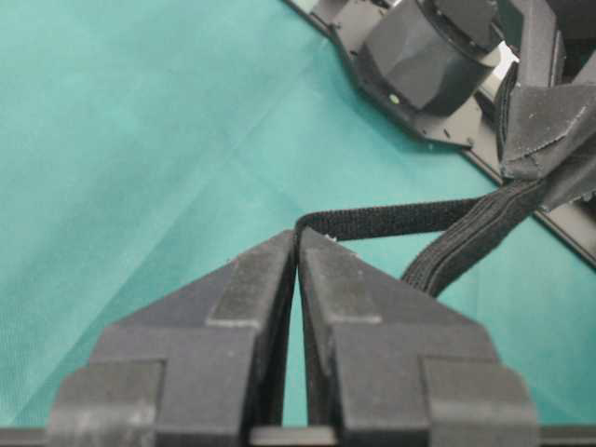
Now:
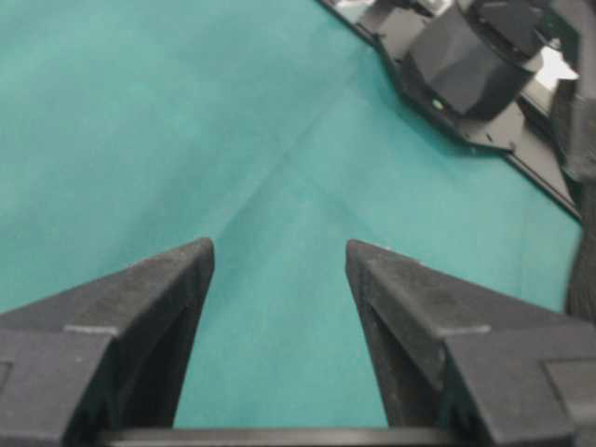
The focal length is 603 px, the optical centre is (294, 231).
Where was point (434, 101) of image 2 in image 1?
[391, 96]
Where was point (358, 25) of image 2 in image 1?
[312, 15]
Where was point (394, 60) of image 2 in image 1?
[350, 53]
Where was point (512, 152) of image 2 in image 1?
[470, 148]
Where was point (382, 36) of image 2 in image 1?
[337, 28]
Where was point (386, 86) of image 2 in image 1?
[342, 79]
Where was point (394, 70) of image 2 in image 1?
[350, 62]
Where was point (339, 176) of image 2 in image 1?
[291, 174]
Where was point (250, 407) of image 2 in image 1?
hidden
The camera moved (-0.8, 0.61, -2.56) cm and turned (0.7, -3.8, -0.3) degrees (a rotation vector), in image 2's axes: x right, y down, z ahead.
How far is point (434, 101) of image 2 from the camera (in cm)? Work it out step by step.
Match in image 1: (391, 96)
Lens distortion: small
With the camera's turn undone = (391, 96) rotated by (-0.7, 3.8, 0.3) degrees = (433, 103)
Disparity in y = 103 - 101 = 2 px, too small to triangulate
Estimated depth ≈ 64.4 cm
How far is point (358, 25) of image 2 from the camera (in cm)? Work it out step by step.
Match in image 1: (312, 15)
Lens distortion: small
With the camera's turn undone = (312, 15) rotated by (-0.7, 3.8, 0.3) degrees = (353, 23)
Disparity in x = 353 - 358 = -5 px, too small to triangulate
Estimated depth ≈ 67.7 cm
